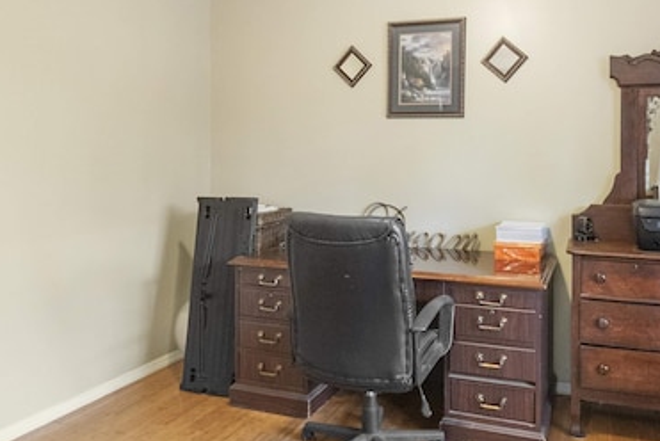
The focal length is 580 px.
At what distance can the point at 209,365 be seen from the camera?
3.31 m

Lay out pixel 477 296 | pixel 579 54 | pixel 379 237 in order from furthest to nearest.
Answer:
pixel 579 54
pixel 477 296
pixel 379 237

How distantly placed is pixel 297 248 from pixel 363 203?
1.38 meters

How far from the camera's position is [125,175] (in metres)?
3.44

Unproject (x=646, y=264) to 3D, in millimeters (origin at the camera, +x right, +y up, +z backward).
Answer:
(1381, -189, -2377)

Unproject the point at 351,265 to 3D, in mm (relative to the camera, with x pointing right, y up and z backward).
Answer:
(84, -170, -2118)

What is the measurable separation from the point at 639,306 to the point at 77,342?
279 centimetres

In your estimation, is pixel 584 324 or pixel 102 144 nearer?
pixel 584 324

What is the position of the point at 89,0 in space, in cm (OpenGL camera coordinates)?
(-121, 112, -321)

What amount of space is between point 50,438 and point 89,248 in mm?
970

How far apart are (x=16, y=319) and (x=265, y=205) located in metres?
1.51

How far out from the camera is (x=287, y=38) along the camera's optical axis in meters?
3.79

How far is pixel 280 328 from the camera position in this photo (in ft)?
9.82

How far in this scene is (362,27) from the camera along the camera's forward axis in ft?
11.6

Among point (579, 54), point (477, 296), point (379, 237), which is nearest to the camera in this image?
point (379, 237)

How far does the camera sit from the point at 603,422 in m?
2.69

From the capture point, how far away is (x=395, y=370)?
214 centimetres

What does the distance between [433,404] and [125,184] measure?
2.12 m

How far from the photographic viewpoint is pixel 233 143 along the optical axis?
3.99 metres

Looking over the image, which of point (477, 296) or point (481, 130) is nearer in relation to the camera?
point (477, 296)

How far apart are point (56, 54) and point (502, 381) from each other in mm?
2634

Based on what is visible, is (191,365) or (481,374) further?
(191,365)

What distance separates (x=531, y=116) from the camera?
3104 mm
